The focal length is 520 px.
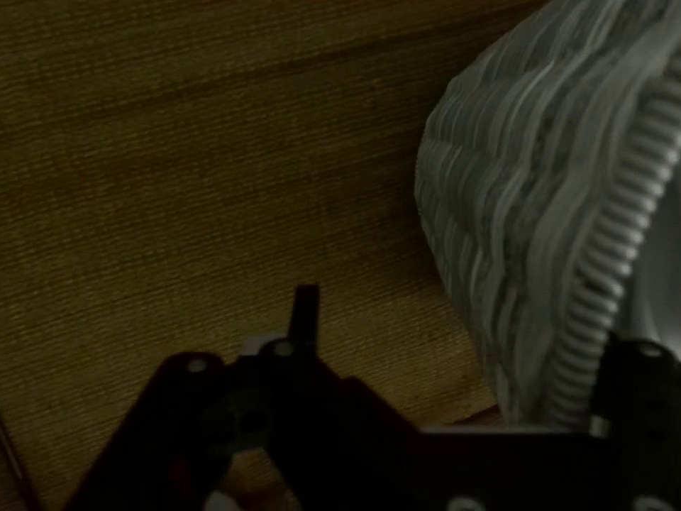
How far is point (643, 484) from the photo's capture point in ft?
0.240

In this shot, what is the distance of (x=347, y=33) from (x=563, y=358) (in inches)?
10.60

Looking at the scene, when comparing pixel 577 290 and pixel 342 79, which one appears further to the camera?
pixel 342 79

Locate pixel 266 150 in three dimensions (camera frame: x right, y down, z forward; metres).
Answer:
(-0.048, -0.068, 0.335)

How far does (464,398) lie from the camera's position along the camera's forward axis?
39.8 cm

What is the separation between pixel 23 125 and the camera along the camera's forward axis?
30.1 cm

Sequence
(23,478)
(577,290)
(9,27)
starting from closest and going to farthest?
1. (577,290)
2. (9,27)
3. (23,478)

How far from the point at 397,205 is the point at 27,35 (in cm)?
24.7

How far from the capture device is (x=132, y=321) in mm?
333

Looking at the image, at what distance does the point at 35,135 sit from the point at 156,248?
0.095 m

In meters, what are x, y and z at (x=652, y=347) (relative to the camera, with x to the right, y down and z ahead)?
(0.072, 0.021, 0.122)

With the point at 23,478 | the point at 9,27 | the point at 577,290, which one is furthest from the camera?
the point at 23,478

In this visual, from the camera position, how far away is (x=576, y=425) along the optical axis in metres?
0.132

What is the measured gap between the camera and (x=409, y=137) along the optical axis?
35.8cm

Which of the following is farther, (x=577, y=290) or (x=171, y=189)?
(x=171, y=189)

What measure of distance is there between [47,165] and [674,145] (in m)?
0.314

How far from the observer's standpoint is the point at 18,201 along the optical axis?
306mm

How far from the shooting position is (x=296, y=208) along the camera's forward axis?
1.136 feet

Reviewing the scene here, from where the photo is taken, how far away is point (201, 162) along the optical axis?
0.328 metres

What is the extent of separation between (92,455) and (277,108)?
0.847 ft

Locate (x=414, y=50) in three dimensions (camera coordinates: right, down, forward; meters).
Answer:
(0.049, -0.136, 0.347)

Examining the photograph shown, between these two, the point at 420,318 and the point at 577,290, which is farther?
the point at 420,318

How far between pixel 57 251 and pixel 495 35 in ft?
1.040
